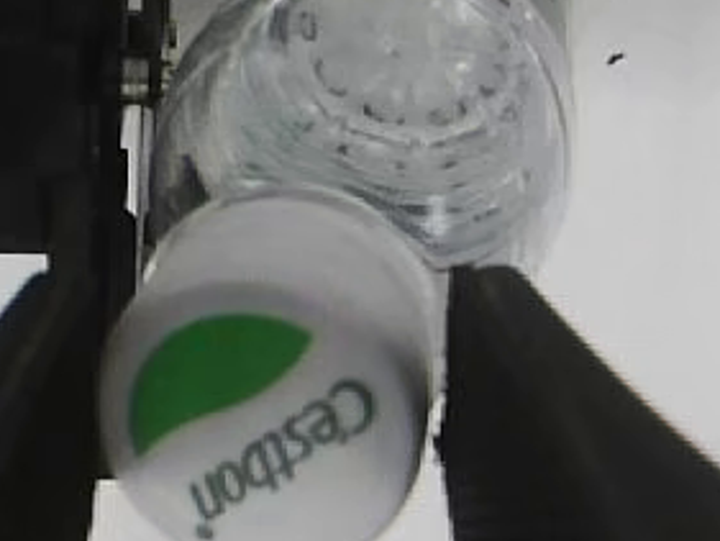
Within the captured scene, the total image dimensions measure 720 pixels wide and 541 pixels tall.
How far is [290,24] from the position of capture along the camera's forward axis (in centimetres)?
17.8

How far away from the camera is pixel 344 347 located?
11.4cm

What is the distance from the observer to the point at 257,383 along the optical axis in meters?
0.12

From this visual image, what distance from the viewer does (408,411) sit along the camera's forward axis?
0.380 feet

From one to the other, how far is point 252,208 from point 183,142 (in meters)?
0.06

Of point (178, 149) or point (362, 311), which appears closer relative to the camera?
point (362, 311)

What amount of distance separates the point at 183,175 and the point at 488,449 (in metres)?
0.08

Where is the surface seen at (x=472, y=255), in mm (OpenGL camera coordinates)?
(16, 2, -184)

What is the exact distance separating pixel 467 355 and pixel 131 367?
31 mm

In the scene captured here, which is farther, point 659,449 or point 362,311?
point 362,311

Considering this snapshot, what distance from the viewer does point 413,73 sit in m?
0.18

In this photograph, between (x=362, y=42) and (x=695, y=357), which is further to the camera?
(x=695, y=357)

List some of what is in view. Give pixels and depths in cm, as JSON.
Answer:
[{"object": "cap", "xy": [270, 416], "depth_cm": 11.5}]

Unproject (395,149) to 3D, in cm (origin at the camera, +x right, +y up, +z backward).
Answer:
(0.5, 1.7, -18.0)

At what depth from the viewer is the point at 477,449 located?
10.9cm

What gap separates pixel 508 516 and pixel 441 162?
88 millimetres

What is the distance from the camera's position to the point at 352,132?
17.8 centimetres

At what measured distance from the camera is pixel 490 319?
4.20 inches
